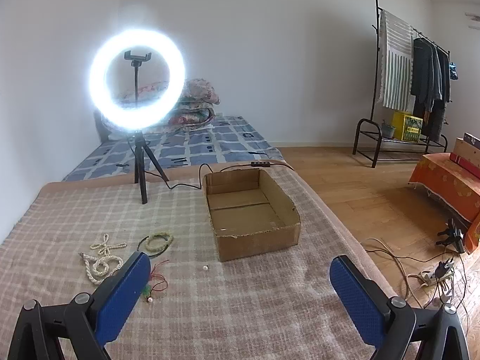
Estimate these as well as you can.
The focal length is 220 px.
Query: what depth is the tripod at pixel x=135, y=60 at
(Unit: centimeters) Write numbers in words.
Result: forty-three centimetres
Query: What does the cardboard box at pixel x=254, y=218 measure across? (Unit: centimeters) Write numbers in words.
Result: nineteen centimetres
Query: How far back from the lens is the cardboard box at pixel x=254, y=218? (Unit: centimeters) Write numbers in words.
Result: fifty centimetres
